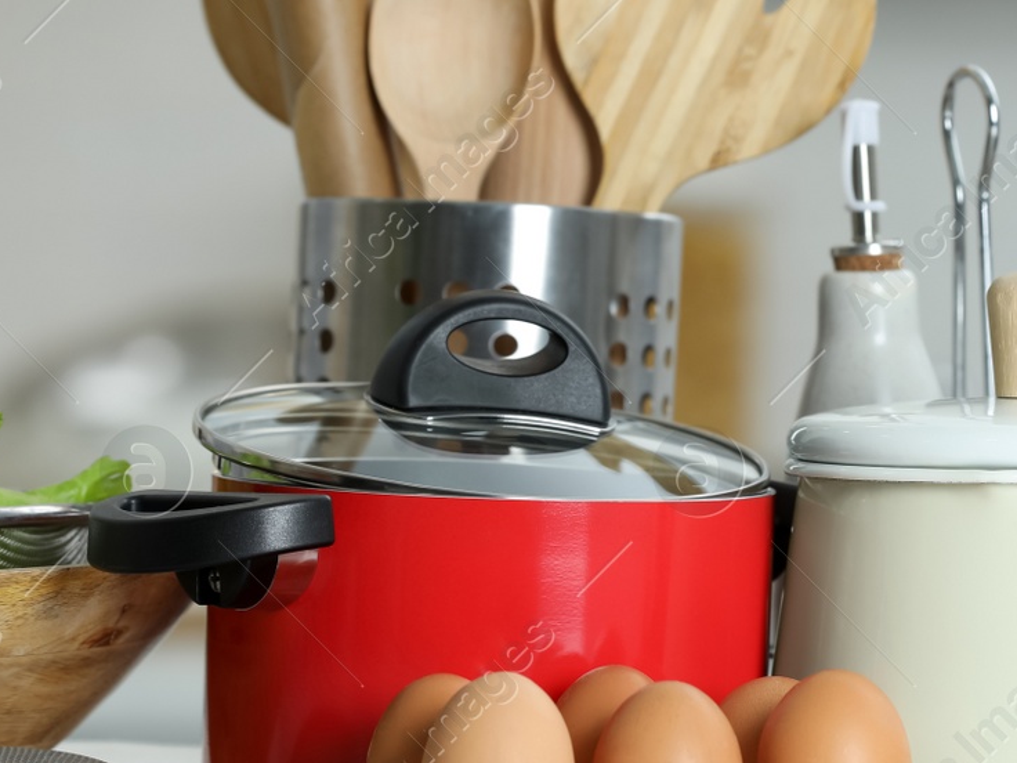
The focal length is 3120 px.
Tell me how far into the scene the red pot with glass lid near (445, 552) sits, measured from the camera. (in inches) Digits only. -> 36.4
